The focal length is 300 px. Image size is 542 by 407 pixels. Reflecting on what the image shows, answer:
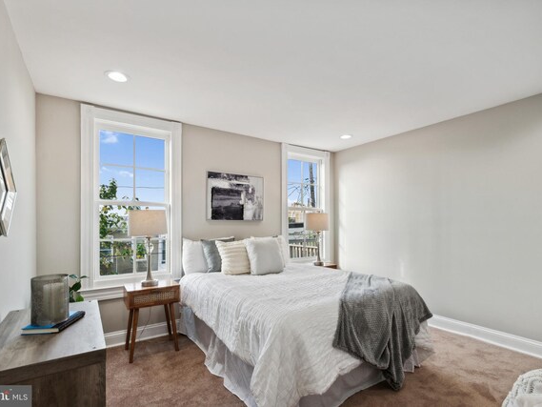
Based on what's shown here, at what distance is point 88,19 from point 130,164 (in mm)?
1778

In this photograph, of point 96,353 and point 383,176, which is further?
point 383,176

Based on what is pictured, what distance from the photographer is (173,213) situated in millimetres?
3535

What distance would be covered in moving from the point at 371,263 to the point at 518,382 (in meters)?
3.34

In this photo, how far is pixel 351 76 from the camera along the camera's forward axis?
2.51m

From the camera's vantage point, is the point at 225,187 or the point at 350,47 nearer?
the point at 350,47

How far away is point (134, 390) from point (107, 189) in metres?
1.98

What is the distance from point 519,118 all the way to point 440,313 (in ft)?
7.62

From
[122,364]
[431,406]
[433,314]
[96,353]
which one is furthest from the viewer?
[433,314]

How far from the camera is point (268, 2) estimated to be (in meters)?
1.67

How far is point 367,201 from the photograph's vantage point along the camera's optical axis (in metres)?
4.55

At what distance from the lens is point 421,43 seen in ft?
6.69

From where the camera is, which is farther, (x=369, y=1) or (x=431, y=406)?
(x=431, y=406)

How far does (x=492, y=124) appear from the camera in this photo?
10.6 feet

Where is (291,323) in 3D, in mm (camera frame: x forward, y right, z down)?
(1881, 132, 755)

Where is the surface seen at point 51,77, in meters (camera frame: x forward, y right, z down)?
(2.51, -1.84, -1.06)

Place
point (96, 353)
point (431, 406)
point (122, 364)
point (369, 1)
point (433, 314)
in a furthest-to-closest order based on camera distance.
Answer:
point (433, 314)
point (122, 364)
point (431, 406)
point (369, 1)
point (96, 353)

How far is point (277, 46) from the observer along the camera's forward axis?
81.9 inches

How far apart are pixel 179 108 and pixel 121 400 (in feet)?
8.66

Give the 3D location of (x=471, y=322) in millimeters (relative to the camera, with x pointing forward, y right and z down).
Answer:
(3373, 2253, 1341)

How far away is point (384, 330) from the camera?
2212mm

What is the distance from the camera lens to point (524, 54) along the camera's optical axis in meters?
2.20

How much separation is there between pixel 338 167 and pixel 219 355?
11.6ft
